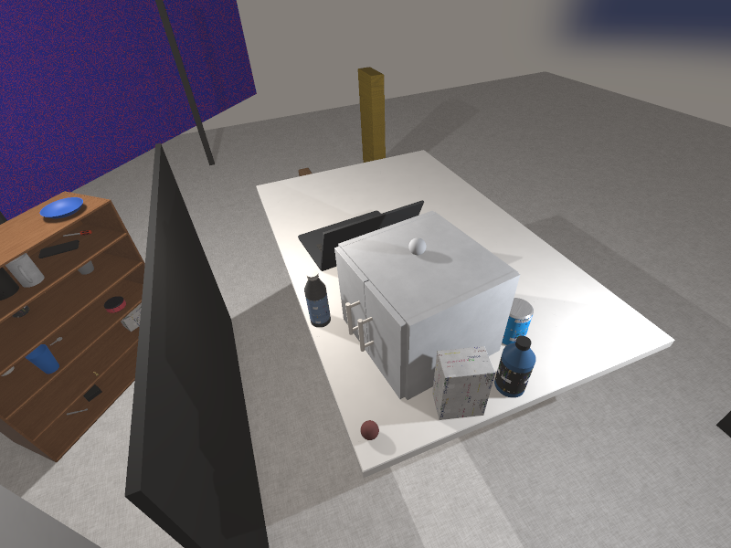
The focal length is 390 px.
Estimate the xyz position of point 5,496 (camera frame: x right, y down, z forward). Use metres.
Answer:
(-0.950, 0.586, 1.020)

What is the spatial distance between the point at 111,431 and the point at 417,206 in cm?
164.2

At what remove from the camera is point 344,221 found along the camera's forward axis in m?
1.47

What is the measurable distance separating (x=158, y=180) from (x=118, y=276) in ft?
2.33

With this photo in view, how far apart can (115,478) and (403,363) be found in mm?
1451

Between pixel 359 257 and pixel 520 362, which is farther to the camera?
pixel 359 257

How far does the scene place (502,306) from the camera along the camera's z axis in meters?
0.87

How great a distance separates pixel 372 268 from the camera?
87.0 cm

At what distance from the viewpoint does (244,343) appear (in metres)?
2.05

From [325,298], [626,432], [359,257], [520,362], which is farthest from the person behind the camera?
[626,432]

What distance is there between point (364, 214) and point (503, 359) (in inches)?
34.01

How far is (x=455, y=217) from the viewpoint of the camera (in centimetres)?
147.7

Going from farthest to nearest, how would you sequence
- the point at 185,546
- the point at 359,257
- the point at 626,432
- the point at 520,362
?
the point at 626,432 > the point at 359,257 > the point at 520,362 > the point at 185,546

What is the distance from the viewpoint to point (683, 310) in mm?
2069

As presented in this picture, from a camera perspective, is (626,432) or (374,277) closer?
(374,277)

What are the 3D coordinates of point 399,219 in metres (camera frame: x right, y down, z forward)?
(0.108, -0.171, 1.217)

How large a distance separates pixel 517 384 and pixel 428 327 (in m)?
0.27

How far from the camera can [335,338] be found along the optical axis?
105.1cm

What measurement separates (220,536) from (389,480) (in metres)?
0.81

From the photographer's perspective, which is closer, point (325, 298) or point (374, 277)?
point (374, 277)

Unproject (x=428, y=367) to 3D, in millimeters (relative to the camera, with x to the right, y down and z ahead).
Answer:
(139, 208, 858)

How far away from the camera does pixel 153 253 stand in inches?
37.70

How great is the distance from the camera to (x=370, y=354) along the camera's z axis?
983 mm
